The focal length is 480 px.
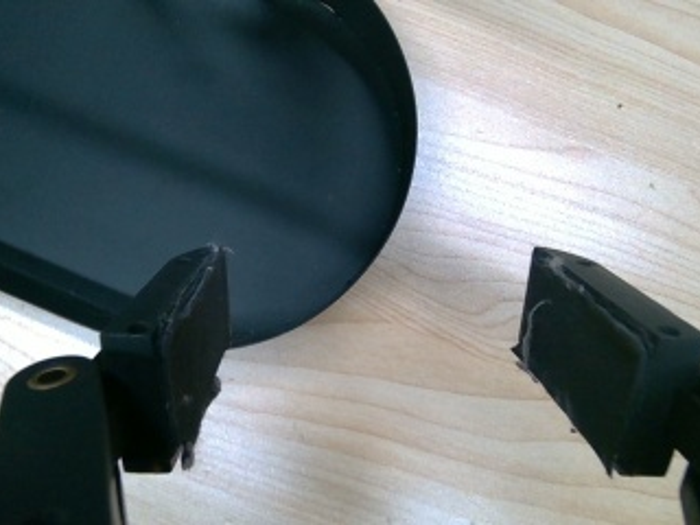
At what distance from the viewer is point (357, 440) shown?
0.187 meters

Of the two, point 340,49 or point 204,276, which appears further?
point 340,49

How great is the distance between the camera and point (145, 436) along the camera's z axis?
0.072 m

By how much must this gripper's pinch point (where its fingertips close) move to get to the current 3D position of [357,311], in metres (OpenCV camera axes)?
(-0.003, 0.013, 0.078)

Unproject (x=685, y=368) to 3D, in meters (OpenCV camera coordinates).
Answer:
(0.047, 0.015, 0.068)

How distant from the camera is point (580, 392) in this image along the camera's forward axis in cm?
8.4

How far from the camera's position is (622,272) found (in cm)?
19.6

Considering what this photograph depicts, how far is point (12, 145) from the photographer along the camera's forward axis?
0.620ft

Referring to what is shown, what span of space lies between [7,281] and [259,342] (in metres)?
0.105

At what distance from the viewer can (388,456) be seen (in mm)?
187

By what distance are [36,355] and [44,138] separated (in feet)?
0.288

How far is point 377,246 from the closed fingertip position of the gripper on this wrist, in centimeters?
7.8

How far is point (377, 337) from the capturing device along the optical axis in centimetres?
19.0

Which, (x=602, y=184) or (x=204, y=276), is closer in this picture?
(x=204, y=276)

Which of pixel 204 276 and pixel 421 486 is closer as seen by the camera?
pixel 204 276

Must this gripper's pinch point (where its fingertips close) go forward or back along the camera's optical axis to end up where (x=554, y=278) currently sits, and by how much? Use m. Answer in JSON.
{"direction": "back", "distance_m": 0.021}

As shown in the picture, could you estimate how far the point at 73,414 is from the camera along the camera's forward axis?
0.191ft

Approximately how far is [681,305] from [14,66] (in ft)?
0.954

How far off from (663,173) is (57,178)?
24.9 cm

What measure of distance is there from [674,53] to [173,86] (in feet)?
0.691

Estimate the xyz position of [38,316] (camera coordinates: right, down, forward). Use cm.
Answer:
(-12.5, 2.2, 18.6)

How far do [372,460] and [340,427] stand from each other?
1.8 centimetres

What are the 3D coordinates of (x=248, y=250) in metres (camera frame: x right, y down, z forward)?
(-0.041, -0.005, 0.189)

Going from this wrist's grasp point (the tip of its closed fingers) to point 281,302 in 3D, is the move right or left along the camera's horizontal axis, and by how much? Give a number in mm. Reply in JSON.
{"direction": "left", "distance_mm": 33}

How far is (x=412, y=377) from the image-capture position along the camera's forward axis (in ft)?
0.621
